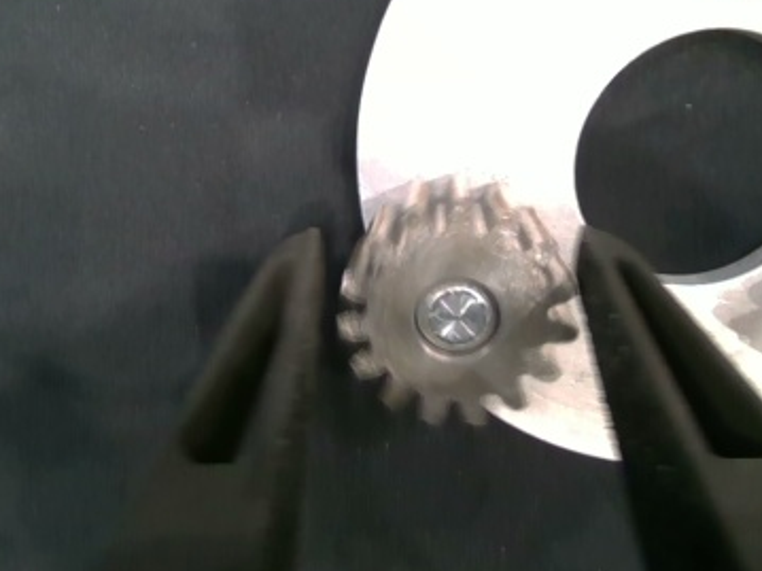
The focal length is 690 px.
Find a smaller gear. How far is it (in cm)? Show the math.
Position in the image: (455, 285)
Edges: (383, 379), (541, 221)
Span in pixels = √((541 − 383)² + (379 − 221)²) = 223 px
True span ≈ 3.9 cm
Distance = focal length × true span / span in pixels = 690 × 3.9 / 223 = 12.1 cm
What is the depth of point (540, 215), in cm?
14.2
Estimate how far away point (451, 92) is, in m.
0.135
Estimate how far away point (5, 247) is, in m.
0.161
